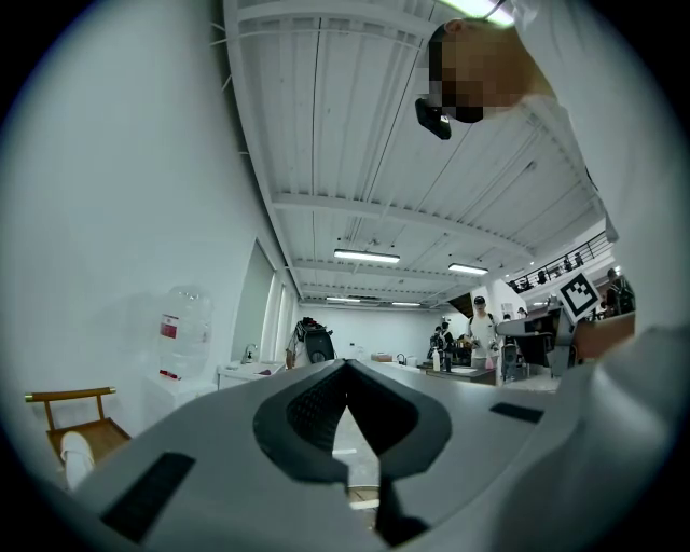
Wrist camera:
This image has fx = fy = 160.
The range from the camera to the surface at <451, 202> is 7 ft.
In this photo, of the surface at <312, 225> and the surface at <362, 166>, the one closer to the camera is the surface at <362, 166>.
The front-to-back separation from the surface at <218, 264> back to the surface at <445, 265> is 8 ft.
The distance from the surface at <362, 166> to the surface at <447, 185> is 4 ft.
